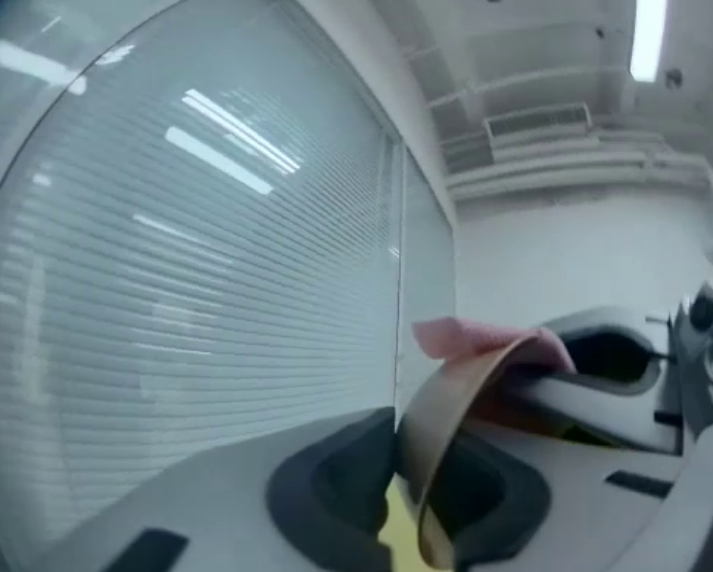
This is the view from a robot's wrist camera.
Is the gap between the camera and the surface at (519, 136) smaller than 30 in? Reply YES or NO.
NO

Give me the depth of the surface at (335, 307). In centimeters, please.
Roughly 61.9 cm from the viewpoint.

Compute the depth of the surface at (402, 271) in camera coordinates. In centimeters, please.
The depth is 94.7 cm.

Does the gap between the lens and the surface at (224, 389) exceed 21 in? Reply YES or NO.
NO

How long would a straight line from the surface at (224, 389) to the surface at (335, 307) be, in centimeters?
Just about 34.0 cm.

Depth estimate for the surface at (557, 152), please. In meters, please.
It's about 1.214 m away.

